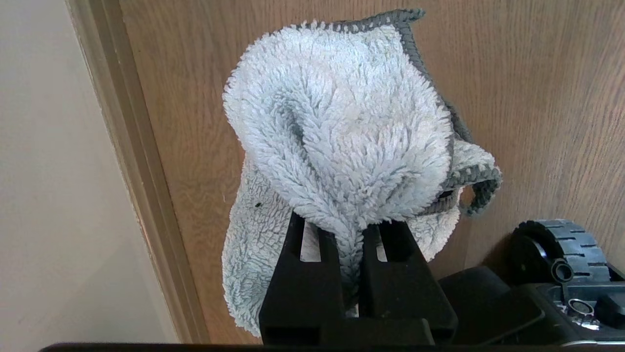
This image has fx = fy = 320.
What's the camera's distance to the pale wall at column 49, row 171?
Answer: approximately 31.1 cm
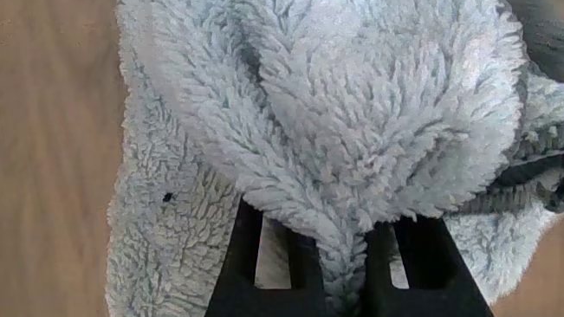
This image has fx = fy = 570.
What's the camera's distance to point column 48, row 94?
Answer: approximately 17.8 cm
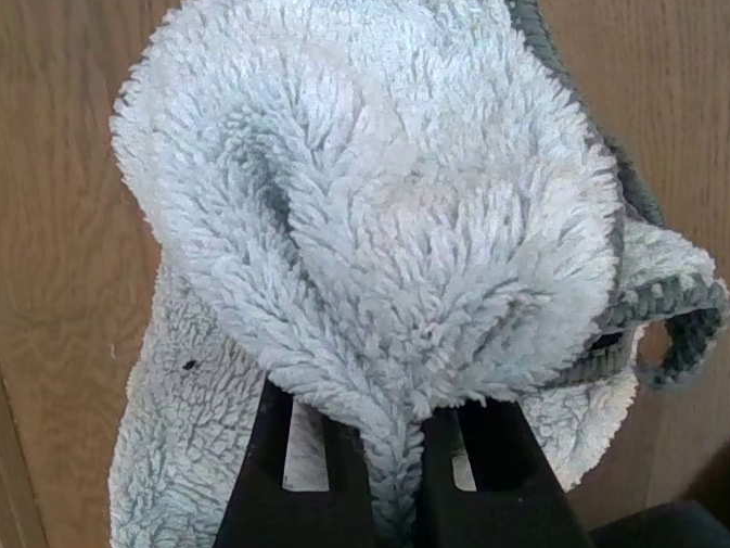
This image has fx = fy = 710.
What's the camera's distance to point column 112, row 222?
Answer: approximately 46.9 cm
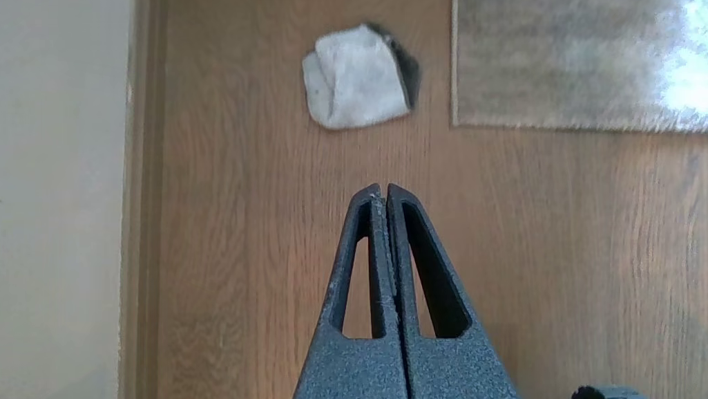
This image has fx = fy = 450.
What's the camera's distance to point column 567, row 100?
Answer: approximately 63.2 cm
